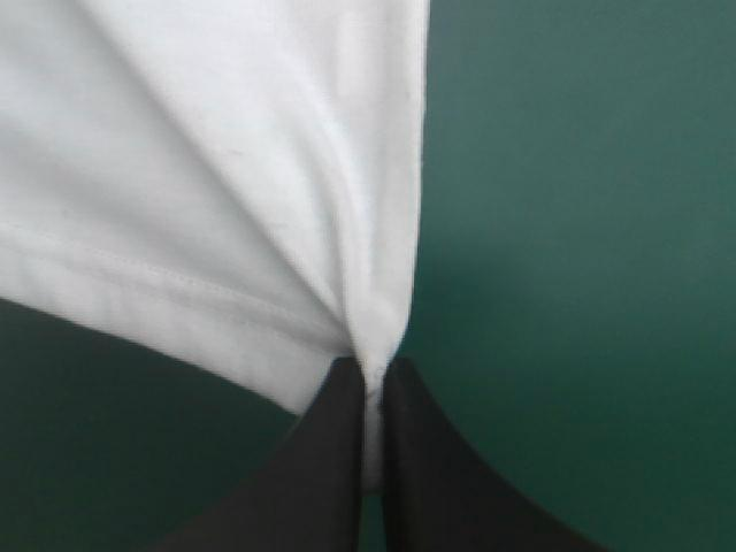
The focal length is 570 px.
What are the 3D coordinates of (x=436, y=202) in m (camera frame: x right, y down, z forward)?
(0.022, -0.015, 0.181)

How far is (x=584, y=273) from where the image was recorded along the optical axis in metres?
0.18

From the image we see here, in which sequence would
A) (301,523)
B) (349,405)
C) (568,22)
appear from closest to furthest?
(301,523), (349,405), (568,22)

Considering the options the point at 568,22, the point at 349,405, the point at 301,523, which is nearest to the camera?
the point at 301,523

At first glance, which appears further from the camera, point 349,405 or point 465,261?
point 465,261

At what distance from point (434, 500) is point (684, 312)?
5.89 inches

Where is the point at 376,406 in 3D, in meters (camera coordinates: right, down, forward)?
(0.002, 0.030, 0.109)

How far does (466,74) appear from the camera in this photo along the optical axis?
178mm

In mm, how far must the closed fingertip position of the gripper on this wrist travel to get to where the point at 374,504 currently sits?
74

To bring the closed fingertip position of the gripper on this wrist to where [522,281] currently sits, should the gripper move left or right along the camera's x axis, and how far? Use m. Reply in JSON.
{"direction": "right", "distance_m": 0.049}

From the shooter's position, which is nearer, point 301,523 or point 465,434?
point 301,523

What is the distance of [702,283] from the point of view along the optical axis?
184 mm

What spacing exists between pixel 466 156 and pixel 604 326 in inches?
2.79

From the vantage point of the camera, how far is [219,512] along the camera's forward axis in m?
0.07

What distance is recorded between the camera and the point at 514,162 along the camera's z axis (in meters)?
0.18

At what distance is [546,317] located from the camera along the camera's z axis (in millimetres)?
185

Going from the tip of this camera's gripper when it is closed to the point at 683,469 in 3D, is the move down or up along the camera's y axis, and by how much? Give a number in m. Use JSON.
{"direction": "down", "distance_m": 0.041}

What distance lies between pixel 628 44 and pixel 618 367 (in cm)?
10.3

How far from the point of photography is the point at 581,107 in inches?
7.06

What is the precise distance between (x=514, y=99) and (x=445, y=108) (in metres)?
0.02

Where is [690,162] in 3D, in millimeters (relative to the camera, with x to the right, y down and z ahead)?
(102, -27, 181)

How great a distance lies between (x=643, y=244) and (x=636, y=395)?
1.96 inches

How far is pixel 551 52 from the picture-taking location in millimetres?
178

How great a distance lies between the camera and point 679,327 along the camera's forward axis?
18.6cm

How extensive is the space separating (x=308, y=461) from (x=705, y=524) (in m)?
0.18

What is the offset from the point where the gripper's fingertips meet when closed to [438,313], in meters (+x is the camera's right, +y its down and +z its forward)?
(0.022, -0.011, 0.063)

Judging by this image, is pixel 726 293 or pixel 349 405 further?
pixel 726 293
